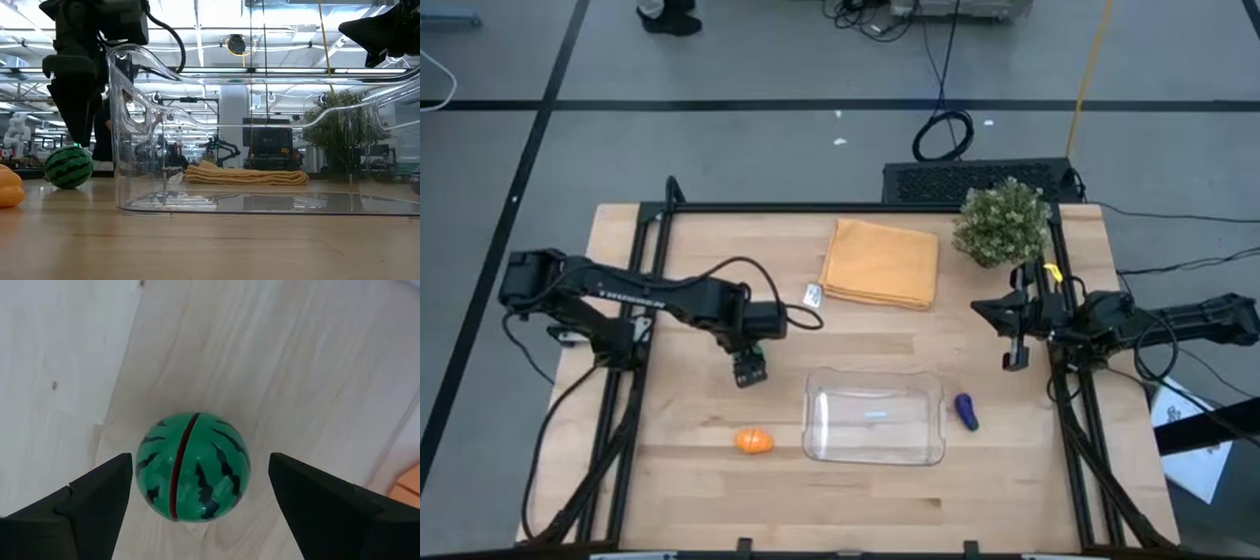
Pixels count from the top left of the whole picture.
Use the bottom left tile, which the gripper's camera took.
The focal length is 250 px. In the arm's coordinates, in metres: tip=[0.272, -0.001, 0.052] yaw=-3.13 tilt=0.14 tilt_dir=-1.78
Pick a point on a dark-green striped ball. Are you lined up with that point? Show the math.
Dark-green striped ball: at (192, 467)
Going straight down, the gripper lands at: (201, 459)
Error right in the image ≈ -0.004 m
Error up in the image ≈ -0.004 m
Image right, in the arm's axes = (cos(yaw), sin(yaw)) = (cos(-3.13), sin(-3.13)) = (-1.000, -0.012)
Image up, in the arm's axes = (-sin(yaw), cos(yaw)) = (0.012, -1.000)
Move = error right * image right + error up * image up = -0.004 * (-1.000, -0.012) + (-0.004) * (0.012, -1.000) = (0.004, 0.004) m
New position = tip + move = (0.272, -0.001) + (0.004, 0.004) = (0.276, 0.003) m
Distance to move = sqrt(0.004^2 + 0.004^2) = 0.006 m
Lined up (within 0.02 m)? 0.006 < 0.02, so yes
